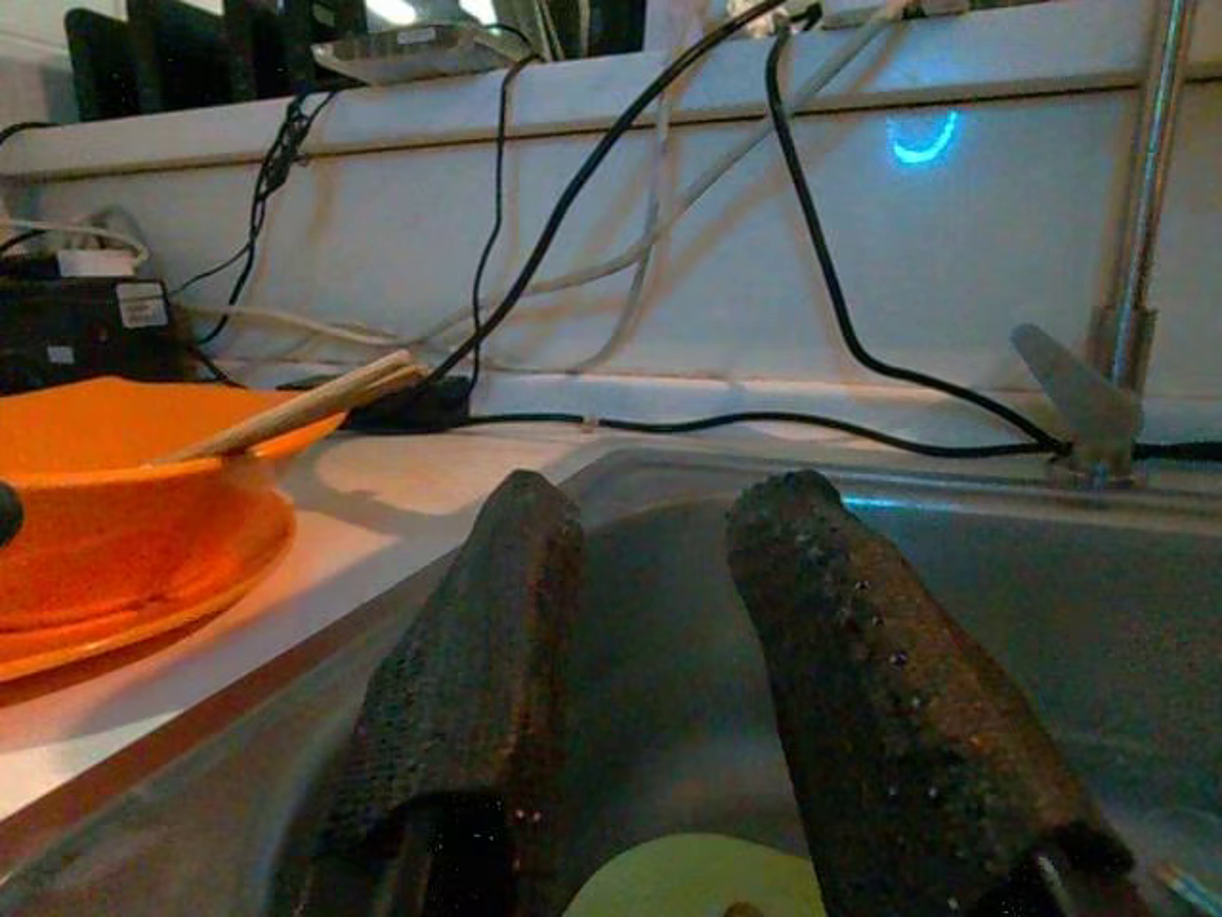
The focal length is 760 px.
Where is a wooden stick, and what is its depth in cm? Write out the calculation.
Location: (388, 373)
Edges: (199, 458), (410, 364)
Span in pixels = √((410 - 199)² + (458 - 364)²) = 231 px
Actual span ≈ 7.0 cm
Depth = focal length × actual span / span in pixels = 760 × 7.0 / 231 = 23.0 cm
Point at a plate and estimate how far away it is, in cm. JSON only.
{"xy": [44, 648], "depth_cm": 22.2}
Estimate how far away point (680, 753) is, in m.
0.394
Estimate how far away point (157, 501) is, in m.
0.223
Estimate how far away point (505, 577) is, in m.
0.075
